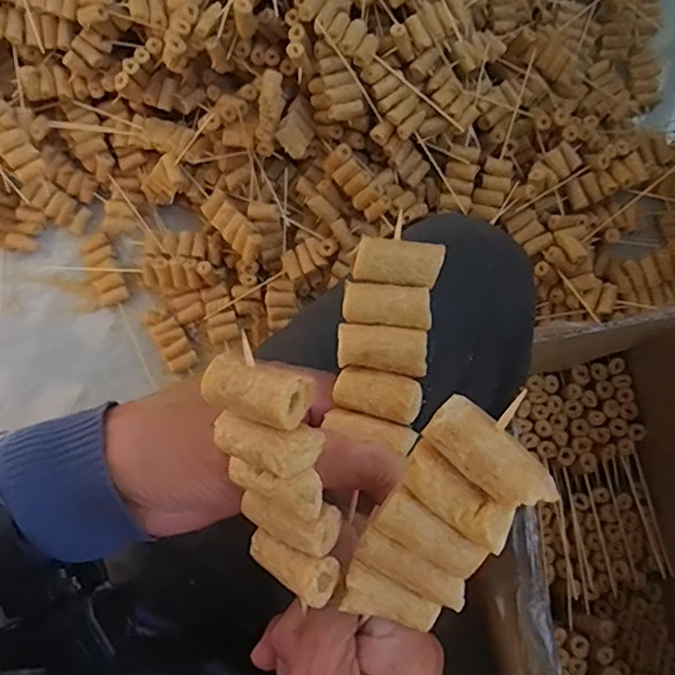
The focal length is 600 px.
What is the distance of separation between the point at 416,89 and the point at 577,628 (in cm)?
60.6

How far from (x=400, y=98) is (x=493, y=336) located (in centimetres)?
39.6

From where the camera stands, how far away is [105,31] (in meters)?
0.71

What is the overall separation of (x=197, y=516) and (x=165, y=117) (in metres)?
0.62

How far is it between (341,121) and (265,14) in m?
0.15

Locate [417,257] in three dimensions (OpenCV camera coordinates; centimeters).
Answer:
(3.3, -3.4, 25.2)

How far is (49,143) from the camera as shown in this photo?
802 mm

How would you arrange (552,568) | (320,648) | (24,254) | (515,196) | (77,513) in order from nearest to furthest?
(320,648)
(77,513)
(552,568)
(515,196)
(24,254)

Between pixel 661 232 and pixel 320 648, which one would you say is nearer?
pixel 320 648

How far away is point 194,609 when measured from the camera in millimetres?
342

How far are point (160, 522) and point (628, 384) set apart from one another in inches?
21.15

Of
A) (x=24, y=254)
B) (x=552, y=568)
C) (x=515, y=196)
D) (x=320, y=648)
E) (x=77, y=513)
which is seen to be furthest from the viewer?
(x=24, y=254)

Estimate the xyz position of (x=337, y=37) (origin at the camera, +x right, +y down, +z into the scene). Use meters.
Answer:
(0.000, -0.322, 0.646)

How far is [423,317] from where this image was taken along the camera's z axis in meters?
0.25

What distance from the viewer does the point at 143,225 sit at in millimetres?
793

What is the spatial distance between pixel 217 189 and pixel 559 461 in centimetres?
51.3

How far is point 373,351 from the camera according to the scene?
9.84 inches

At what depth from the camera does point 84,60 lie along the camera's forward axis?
0.72 meters

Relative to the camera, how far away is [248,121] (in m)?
0.71

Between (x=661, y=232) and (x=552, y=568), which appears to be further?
(x=661, y=232)

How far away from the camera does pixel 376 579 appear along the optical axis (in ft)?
0.71

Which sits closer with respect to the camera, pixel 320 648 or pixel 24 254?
pixel 320 648

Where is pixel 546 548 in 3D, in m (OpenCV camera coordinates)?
(0.218, 0.219, 0.627)
